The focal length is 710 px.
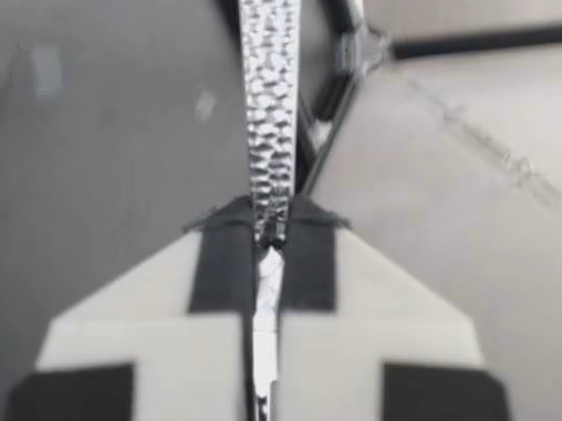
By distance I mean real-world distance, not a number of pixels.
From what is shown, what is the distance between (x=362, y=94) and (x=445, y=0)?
0.445 ft

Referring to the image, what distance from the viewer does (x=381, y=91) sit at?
773 millimetres

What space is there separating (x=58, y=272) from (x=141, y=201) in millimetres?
88

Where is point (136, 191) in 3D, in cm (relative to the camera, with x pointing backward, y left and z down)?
(-47.9, 9.8, -1.3)

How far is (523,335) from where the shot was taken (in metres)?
0.53

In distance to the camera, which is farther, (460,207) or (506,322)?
(460,207)

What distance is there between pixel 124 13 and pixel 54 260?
16.9cm

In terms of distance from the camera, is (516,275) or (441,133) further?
(441,133)

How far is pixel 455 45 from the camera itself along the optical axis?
75.7 centimetres

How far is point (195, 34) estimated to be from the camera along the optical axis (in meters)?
0.53

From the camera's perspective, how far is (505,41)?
0.73 meters

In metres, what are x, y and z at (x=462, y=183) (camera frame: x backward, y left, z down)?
(-0.647, -0.166, -0.024)

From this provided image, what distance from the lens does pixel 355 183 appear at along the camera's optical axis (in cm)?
69.5

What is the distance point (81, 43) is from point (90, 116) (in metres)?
0.04

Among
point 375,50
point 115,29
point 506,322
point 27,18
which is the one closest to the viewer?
point 27,18

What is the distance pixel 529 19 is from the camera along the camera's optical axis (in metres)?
0.74

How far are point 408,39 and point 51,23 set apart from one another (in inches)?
18.63

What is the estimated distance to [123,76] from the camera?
46.3cm

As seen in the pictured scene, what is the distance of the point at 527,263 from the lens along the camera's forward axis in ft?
1.87

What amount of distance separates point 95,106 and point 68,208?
6.7 centimetres

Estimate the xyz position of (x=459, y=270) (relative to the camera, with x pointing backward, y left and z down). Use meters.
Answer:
(-0.588, -0.148, 0.050)

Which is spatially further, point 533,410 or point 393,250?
point 393,250

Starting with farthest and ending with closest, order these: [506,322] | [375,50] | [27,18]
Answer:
[375,50]
[506,322]
[27,18]
